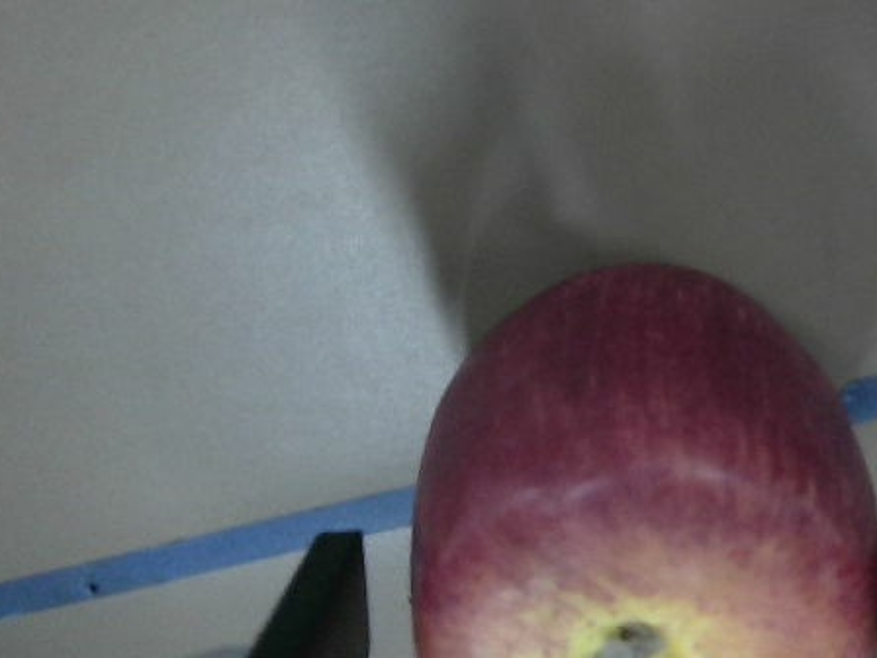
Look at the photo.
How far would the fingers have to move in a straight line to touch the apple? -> 42 mm.
